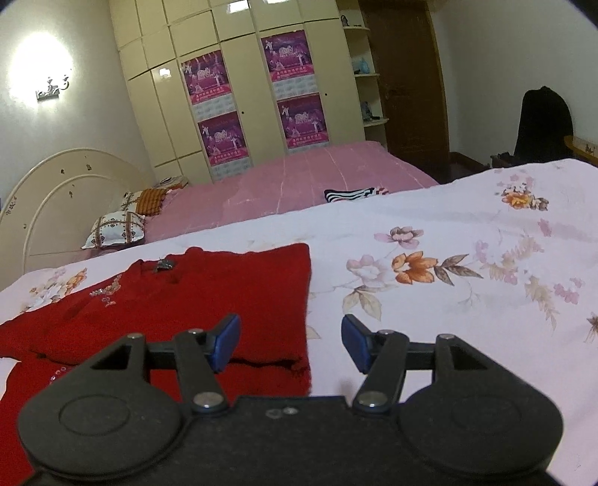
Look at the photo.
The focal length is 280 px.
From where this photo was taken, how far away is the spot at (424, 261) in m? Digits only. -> 0.30
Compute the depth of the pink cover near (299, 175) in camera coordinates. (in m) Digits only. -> 1.47
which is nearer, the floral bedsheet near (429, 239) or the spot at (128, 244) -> floral bedsheet near (429, 239)
